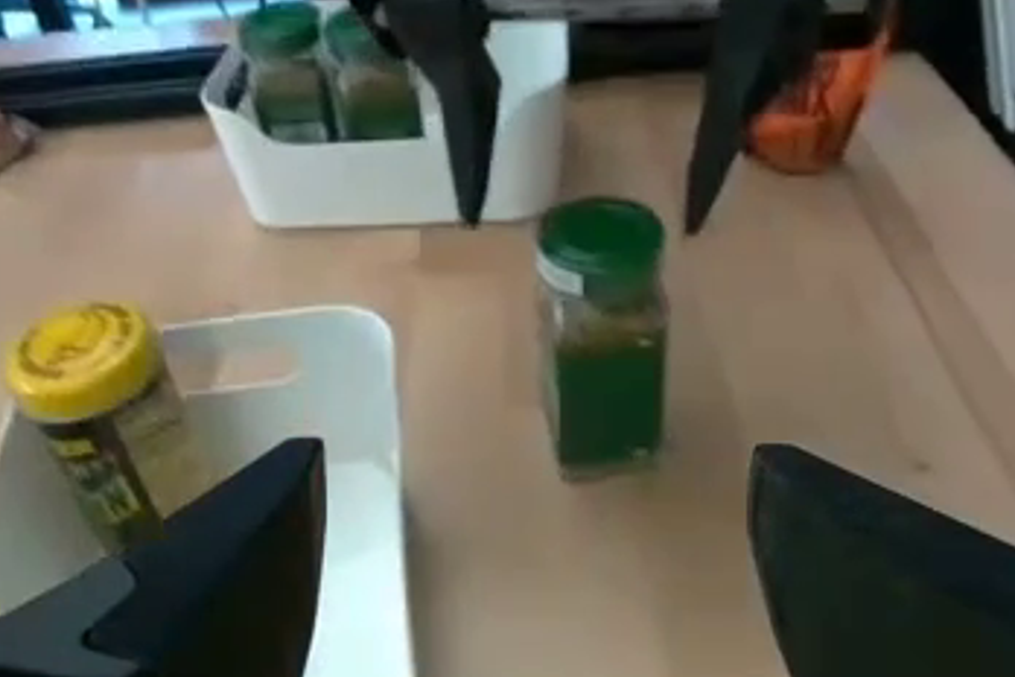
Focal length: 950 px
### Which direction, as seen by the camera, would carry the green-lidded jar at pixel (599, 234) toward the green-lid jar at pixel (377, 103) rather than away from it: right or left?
left

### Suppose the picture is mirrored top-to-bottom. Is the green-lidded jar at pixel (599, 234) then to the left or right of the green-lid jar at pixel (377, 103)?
right

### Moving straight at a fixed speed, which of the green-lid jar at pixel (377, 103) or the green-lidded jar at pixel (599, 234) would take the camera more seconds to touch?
the green-lid jar

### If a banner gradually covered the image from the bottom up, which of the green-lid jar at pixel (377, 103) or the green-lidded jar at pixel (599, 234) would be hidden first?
the green-lidded jar

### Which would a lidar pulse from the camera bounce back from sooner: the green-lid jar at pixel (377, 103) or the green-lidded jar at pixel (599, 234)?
the green-lidded jar

